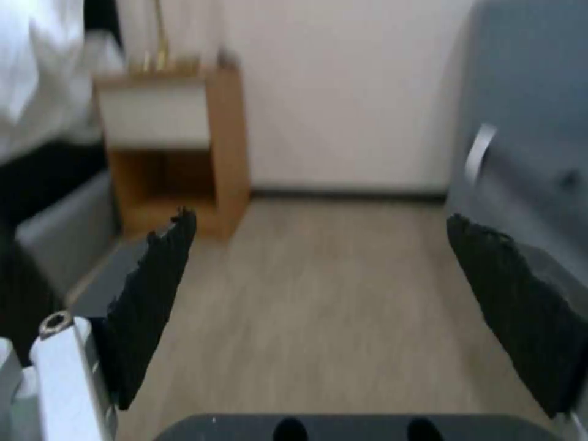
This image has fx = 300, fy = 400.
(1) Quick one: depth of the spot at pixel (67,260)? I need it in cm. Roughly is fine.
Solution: Roughly 85 centimetres.
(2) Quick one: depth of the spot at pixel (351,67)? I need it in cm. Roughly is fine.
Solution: Roughly 111 centimetres.
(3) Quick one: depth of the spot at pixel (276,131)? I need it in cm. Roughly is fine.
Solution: Roughly 123 centimetres.
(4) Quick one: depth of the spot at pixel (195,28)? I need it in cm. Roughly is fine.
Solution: Roughly 116 centimetres.
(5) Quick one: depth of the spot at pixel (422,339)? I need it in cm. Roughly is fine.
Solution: Roughly 71 centimetres.
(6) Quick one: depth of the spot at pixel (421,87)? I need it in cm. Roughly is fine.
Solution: Roughly 110 centimetres.
